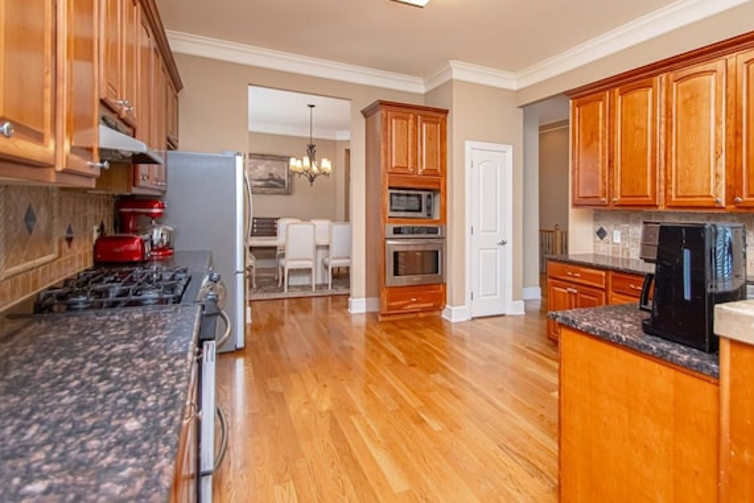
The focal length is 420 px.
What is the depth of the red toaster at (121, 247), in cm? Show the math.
Edges: (93, 249), (149, 247)
Physical span ≈ 33.7 cm
Span in the image = √((149 − 93)² + (249 − 247)²) = 56 px
Distance = focal length × physical span / span in the image = 420 × 33.7 / 56 = 252.8 cm
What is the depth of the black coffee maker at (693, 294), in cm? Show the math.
Edges: (704, 222), (704, 352)
Physical span ≈ 34.8 cm
Span in the image = 352 − 222 = 130 px
Distance = focal length × physical span / span in the image = 420 × 34.8 / 130 = 112.4 cm
